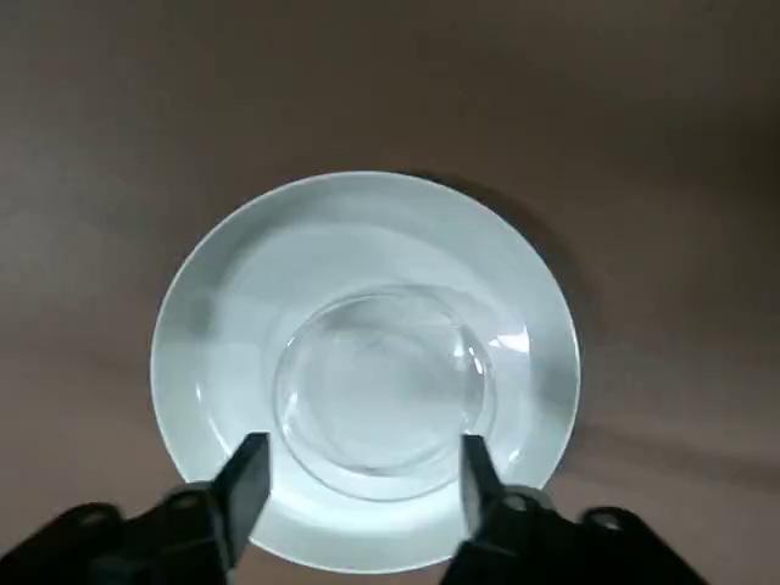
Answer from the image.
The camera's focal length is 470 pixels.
**How far forward until the jaws are level with the wide white plate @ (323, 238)? No need to be exact. Tell me briefly.**
Approximately 52 mm.

**To center the gripper's aim on the wide white plate, which vertical direction in the camera picture? Use a full sentence.**
Shift up, then it points at the wide white plate.

**Which direction and how far sideways to align the fingertips with the wide white plate? No need to be exact. Tell me briefly.**
Looks like 21 mm to the left.

